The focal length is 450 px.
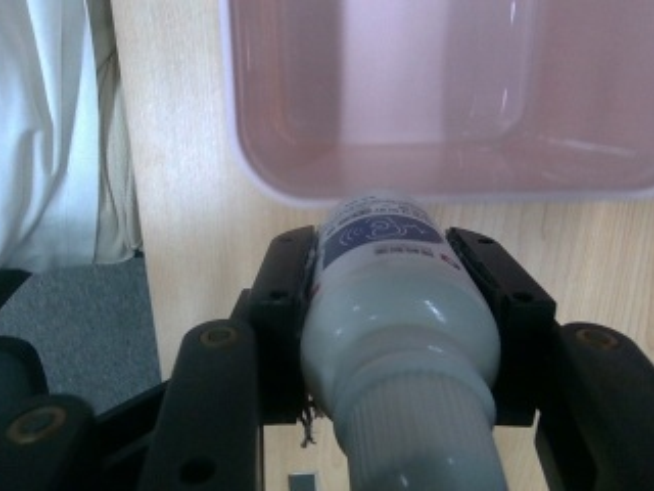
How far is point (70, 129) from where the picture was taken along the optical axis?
0.898ft

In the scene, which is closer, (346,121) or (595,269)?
(346,121)

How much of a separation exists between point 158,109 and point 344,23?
0.377ft

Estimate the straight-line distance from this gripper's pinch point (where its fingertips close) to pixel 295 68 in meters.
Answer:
0.174

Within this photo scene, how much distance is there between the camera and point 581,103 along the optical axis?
0.225 m

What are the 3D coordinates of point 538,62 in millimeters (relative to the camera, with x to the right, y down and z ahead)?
(119, -103, 247)

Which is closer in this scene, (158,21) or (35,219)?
(158,21)

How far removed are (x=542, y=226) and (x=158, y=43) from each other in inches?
10.00

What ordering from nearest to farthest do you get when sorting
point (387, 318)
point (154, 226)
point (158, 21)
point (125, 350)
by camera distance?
point (387, 318)
point (158, 21)
point (154, 226)
point (125, 350)

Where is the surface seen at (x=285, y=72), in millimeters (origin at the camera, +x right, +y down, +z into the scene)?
(-23, -97, 248)

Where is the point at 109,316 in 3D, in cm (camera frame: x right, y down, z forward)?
(-47.0, 15.2, 96.8)

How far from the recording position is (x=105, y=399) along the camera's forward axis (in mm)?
1047

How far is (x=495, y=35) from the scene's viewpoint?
24.4cm

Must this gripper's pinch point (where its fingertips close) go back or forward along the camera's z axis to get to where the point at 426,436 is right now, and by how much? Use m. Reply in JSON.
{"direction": "back", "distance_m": 0.059}

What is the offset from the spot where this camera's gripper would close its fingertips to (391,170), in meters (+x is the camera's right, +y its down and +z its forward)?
(0.024, -0.048, 0.133)

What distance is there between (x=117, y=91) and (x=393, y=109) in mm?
171

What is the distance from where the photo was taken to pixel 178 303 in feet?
0.964

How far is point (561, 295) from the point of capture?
0.983ft

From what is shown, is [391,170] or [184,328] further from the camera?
[184,328]

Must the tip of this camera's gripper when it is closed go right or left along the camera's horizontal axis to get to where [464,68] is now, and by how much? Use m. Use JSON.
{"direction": "right", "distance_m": 0.067}

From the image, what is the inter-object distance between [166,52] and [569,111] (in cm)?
22.1

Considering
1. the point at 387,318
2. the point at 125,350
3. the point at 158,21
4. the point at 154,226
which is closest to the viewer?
the point at 387,318

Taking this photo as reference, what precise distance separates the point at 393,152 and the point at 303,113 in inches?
2.25

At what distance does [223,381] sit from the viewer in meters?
0.062

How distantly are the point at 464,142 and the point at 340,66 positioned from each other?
8.5 centimetres

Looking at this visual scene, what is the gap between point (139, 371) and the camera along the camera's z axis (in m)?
1.016

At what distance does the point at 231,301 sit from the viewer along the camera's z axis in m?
0.294
